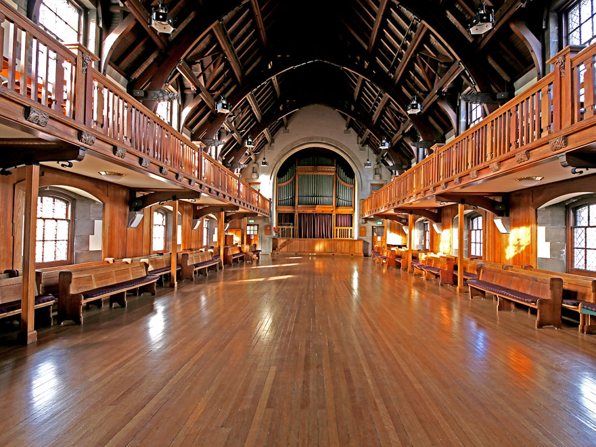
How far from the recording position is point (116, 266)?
21.5ft

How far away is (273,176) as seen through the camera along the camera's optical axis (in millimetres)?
21479

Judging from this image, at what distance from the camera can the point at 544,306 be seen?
15.3 feet

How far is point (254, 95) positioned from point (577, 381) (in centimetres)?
1459

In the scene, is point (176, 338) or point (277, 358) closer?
point (277, 358)

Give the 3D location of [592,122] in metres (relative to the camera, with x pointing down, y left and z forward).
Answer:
(-0.94, -2.73, 3.20)

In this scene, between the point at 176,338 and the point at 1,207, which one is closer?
the point at 176,338

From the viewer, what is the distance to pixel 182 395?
2641 mm

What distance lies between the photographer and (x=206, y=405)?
2.48m

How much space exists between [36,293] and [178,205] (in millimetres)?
6662

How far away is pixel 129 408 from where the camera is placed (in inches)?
96.2

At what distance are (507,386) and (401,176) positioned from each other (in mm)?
8767

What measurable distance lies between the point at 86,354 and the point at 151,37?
678cm

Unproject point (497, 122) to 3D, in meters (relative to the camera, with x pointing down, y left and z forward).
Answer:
(-1.51, -2.98, 5.21)

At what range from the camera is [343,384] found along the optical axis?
2.82 m

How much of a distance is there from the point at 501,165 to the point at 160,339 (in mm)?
5002

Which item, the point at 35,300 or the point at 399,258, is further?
the point at 399,258

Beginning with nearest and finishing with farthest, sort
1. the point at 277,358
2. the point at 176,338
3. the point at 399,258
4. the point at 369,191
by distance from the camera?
the point at 277,358 → the point at 176,338 → the point at 399,258 → the point at 369,191

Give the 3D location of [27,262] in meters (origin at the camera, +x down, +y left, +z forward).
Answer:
(0.43, 2.92, 3.91)

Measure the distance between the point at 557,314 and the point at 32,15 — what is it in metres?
8.38

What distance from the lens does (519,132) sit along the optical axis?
14.6ft

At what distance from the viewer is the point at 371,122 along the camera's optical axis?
17.4 meters

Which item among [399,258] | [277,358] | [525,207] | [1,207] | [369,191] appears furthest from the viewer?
[369,191]
